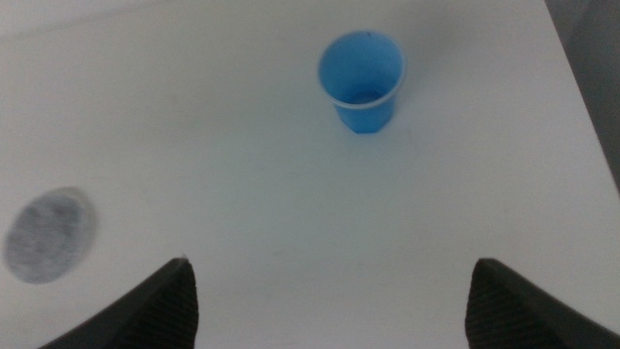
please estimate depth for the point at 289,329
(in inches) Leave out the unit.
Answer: 14.5
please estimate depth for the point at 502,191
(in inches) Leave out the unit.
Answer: 14.9
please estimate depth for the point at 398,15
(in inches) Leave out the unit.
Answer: 18.1
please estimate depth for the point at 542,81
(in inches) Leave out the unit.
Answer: 16.0
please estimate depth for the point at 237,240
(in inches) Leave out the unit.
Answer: 15.9
